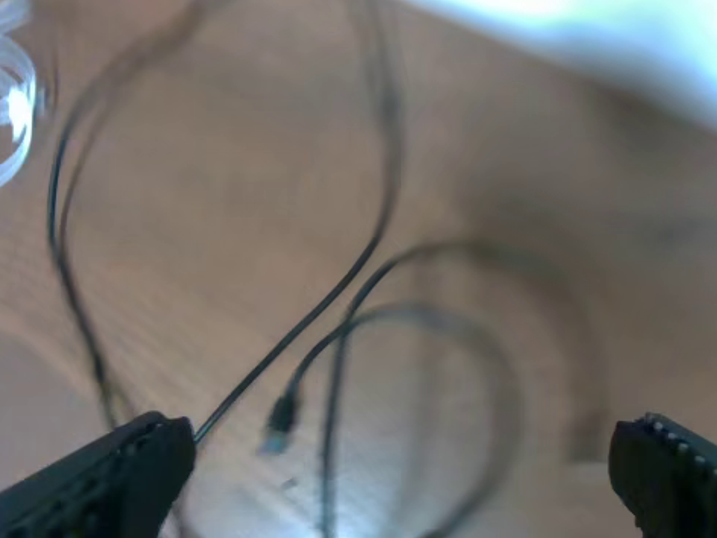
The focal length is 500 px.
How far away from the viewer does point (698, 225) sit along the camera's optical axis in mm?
284

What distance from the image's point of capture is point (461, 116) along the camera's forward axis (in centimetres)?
33.0

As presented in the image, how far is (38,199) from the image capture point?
37.0 centimetres

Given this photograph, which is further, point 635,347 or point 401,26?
point 401,26

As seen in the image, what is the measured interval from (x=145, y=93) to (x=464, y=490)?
35.0 cm

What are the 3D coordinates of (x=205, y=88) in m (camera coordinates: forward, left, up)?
(0.370, 0.110, 0.131)

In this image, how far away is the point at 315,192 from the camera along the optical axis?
1.096 ft

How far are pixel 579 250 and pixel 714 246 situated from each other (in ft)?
0.266

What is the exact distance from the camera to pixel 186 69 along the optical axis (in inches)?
14.87

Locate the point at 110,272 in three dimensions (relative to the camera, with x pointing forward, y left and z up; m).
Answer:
(0.345, 0.165, -0.003)

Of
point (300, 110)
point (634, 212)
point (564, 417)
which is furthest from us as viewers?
point (300, 110)

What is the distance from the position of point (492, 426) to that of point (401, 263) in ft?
0.365

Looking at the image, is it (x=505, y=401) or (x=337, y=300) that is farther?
(x=337, y=300)

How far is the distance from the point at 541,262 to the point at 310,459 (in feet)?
0.597

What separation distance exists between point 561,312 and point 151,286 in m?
0.262

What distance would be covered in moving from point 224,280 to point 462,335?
0.157 metres

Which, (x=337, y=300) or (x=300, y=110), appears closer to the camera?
(x=337, y=300)

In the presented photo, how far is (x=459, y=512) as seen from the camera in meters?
0.269

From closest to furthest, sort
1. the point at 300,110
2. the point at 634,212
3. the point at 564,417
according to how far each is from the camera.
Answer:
the point at 564,417 < the point at 634,212 < the point at 300,110

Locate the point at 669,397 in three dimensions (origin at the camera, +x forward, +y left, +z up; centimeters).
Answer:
(26.4, -17.7, -7.3)

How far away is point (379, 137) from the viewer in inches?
13.25

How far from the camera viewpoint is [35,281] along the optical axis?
1.159ft

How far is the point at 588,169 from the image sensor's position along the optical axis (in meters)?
0.305
